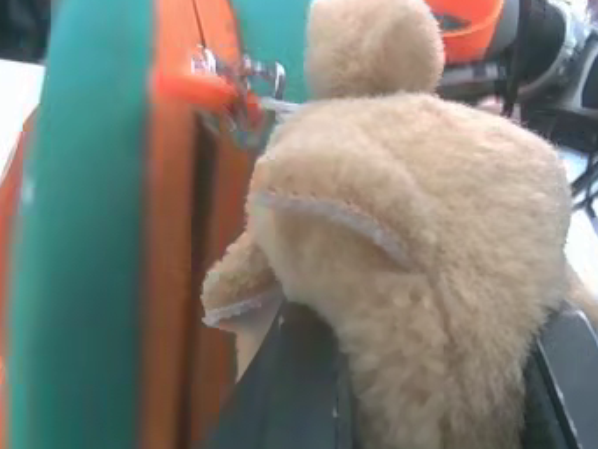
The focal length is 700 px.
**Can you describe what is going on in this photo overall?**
A fuzzy tan plush item is in front of the camera, with dark gripper fingers on either side of its lower part. To the left is a teal and orange object with metal hardware. Other items, including something orange and something black, are partly visible in the upper right background.

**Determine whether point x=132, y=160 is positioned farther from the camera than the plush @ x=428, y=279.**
Yep.

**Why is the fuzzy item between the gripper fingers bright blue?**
It isn't blue; the fuzzy item is tan.

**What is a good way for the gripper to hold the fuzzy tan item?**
Squeeze its soft body gently but securely.

